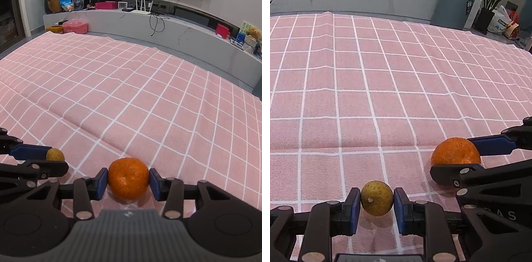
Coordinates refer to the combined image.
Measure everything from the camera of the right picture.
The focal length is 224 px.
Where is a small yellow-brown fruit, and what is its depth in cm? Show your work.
Location: (377, 201)
Endpoints: (377, 180), (377, 216)
Size in the image = 216 - 180 = 36 px
Actual size: about 2.6 cm
Distance from the camera = focal length * actual size / size in the image = 224 * 2.6 / 36 = 16.2 cm
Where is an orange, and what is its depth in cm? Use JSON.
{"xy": [455, 150], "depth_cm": 18.8}
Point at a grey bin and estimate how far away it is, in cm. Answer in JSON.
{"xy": [456, 3], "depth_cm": 122.4}
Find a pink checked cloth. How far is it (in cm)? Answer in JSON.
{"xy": [319, 108], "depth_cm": 23.7}
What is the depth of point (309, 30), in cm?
34.7
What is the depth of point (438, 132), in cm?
24.9
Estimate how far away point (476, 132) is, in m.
0.262
